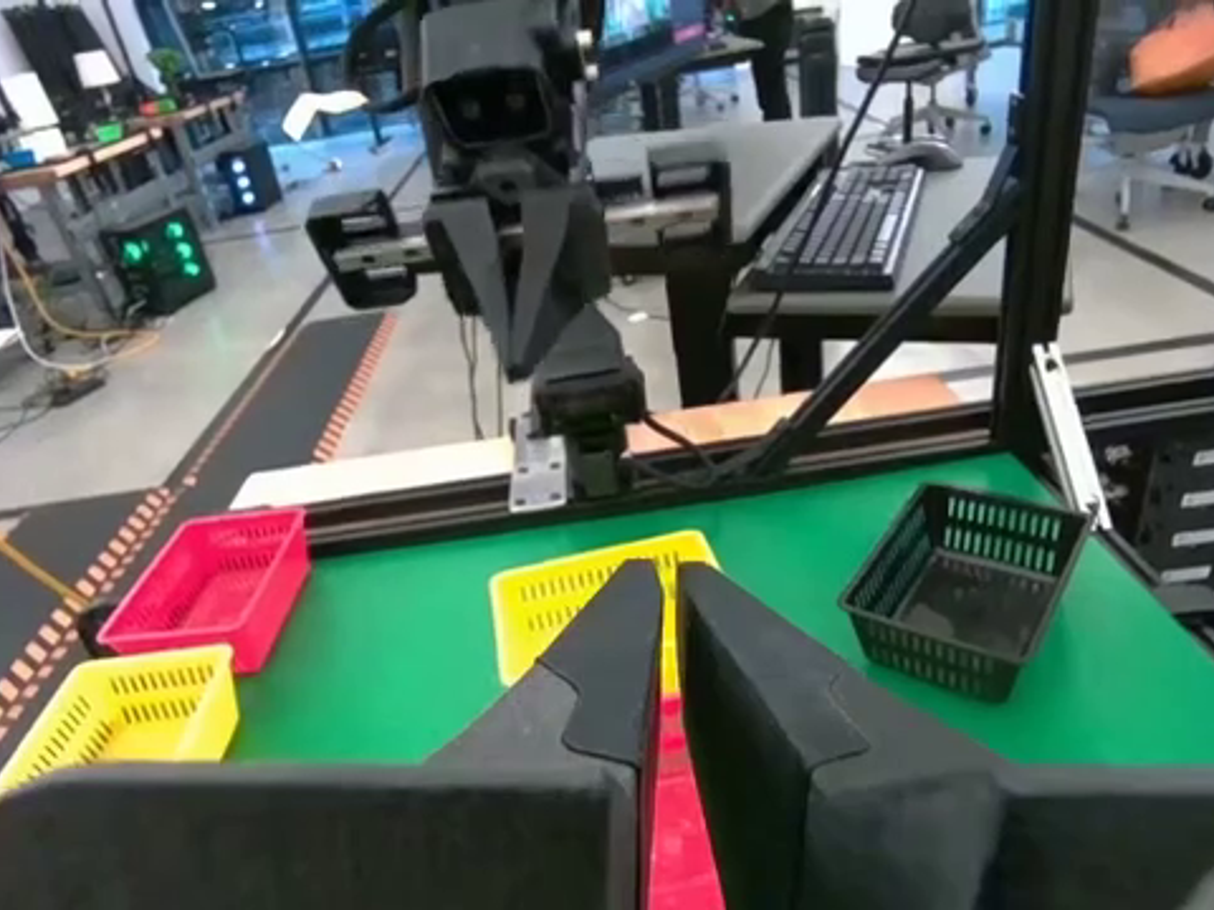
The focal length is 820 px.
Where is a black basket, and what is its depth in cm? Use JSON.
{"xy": [957, 585], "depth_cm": 57.7}
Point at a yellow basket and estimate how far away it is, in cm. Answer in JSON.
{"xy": [142, 709], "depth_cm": 56.8}
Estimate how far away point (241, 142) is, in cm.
519.6
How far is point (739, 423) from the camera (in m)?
0.812
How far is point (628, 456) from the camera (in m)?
0.770
